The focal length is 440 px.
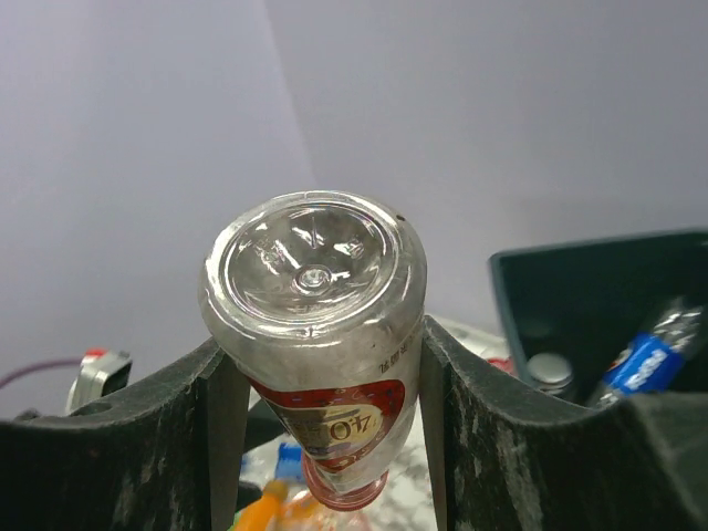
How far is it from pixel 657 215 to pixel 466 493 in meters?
0.66

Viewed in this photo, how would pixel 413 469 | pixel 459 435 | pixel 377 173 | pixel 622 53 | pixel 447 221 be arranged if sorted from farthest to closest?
1. pixel 377 173
2. pixel 447 221
3. pixel 413 469
4. pixel 622 53
5. pixel 459 435

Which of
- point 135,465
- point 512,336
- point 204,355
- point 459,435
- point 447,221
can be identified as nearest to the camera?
point 135,465

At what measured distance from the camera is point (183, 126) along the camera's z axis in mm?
794

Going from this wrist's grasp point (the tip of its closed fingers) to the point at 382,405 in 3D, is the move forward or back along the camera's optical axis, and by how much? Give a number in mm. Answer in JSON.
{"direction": "back", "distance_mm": 32}

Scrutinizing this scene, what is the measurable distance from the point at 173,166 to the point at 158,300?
0.833 feet

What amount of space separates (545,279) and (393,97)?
440mm

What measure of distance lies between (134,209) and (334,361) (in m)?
0.78

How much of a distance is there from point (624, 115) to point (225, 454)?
0.65 m

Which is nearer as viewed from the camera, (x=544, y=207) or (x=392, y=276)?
(x=392, y=276)

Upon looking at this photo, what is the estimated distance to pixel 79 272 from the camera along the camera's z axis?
0.71 m

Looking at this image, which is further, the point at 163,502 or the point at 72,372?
the point at 72,372

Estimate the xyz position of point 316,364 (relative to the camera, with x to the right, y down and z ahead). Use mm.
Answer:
(-9, 21, 95)

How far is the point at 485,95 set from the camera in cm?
67.6

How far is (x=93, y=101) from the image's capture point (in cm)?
68.0

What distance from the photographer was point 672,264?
52.9 cm

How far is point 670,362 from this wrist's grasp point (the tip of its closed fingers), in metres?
0.51

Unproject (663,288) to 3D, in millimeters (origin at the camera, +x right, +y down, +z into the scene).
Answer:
(390, 25, 546)

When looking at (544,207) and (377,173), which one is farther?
(377,173)

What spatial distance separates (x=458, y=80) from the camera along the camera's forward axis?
0.69 metres

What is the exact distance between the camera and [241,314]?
3.77 inches

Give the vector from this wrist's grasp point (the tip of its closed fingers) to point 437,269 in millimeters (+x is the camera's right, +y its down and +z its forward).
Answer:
(180, -18, 797)

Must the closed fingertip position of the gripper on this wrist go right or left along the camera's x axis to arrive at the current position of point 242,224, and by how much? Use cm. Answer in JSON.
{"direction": "left", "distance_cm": 2.4}

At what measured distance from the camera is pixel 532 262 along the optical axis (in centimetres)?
54.5

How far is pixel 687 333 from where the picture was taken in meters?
0.50

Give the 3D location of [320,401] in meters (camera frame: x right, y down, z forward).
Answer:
(-0.009, 0.032, 0.105)

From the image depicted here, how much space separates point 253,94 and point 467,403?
925 mm
